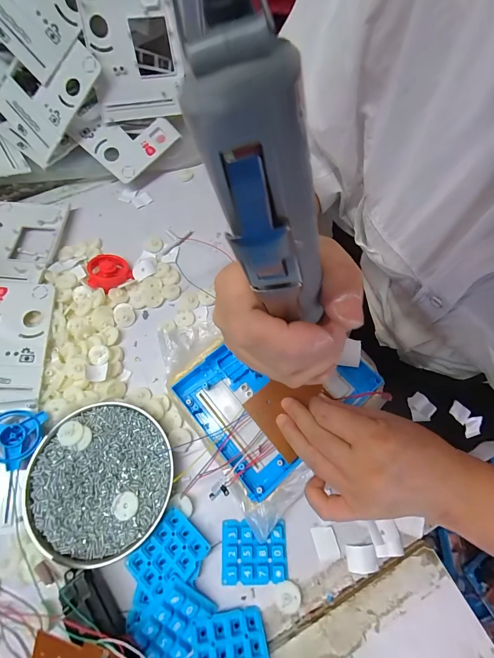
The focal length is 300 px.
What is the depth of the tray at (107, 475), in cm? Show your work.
Edge pixels: (98, 403), (98, 568)
Physical size: about 15.6 cm
Apparent size = 568 - 403 = 165 px
Distance = focal length * physical size / apparent size = 300 * 15.6 / 165 = 28.4 cm
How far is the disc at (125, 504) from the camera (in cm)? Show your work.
Edge pixels: (125, 491), (125, 521)
Physical size: about 2.8 cm
Apparent size = 521 - 491 = 30 px
Distance = focal length * physical size / apparent size = 300 * 2.8 / 30 = 28.0 cm
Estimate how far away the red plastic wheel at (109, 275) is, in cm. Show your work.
Edge pixels: (86, 274), (132, 274)
Physical size: about 5.7 cm
Apparent size = 132 - 86 = 46 px
Distance = focal length * physical size / apparent size = 300 * 5.7 / 46 = 37.2 cm
